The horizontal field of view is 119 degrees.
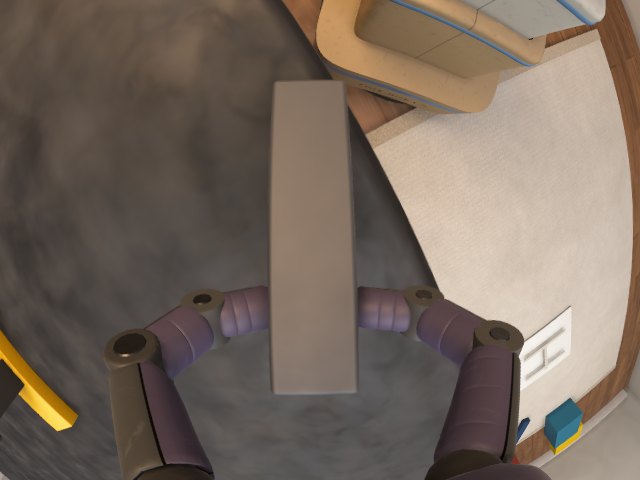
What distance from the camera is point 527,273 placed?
1.11 meters

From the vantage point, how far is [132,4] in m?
0.11

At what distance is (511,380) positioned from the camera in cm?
6.4

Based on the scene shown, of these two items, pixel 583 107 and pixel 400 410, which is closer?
pixel 400 410

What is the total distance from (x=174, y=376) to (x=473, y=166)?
106.4cm

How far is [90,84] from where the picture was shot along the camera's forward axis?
123 mm

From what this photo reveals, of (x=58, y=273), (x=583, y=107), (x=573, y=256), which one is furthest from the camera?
(x=573, y=256)

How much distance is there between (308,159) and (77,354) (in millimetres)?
240

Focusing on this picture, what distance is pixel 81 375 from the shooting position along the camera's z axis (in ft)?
0.63

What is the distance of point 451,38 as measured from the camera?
45.3 cm

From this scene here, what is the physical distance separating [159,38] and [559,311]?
1.78m

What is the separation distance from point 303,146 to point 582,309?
1.91 m

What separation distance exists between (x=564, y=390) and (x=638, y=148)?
1.67 metres

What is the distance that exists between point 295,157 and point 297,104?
0.077 ft

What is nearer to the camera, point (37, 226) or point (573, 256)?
point (37, 226)

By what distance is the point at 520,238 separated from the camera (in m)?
1.05

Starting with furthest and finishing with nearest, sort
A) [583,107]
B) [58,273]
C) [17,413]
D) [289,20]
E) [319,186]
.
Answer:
[583,107], [17,413], [58,273], [289,20], [319,186]

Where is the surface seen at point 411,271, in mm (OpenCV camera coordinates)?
(54, 19, 177)

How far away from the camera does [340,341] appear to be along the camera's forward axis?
0.317 ft

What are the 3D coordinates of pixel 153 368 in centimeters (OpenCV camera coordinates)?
(-4.5, 3.5, 7.0)

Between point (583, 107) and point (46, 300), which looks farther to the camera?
point (583, 107)

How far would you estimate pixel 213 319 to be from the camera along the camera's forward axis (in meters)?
0.10

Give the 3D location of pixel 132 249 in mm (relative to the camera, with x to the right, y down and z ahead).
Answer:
(-110, 6, 158)
